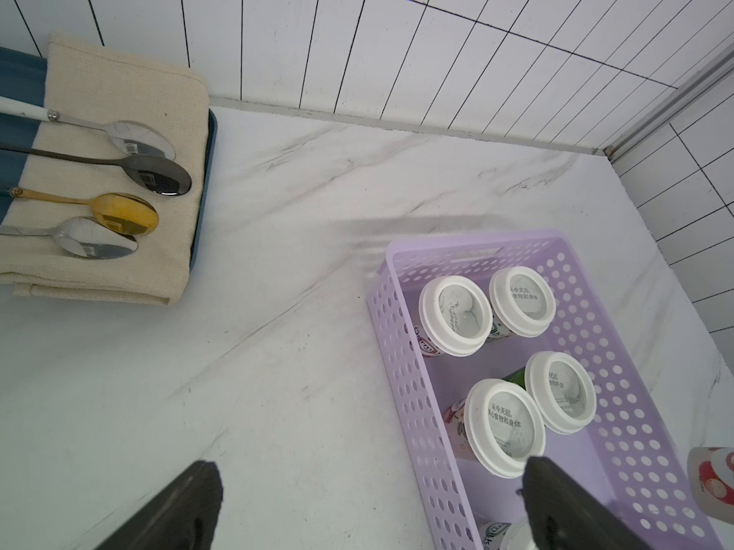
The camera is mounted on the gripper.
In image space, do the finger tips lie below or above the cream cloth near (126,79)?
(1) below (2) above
1

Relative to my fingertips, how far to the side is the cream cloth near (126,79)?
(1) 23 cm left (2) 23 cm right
1

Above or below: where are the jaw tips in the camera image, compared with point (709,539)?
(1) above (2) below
1

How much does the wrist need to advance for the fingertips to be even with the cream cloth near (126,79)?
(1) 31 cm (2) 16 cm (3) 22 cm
1

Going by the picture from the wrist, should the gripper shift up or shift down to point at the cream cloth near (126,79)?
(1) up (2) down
1

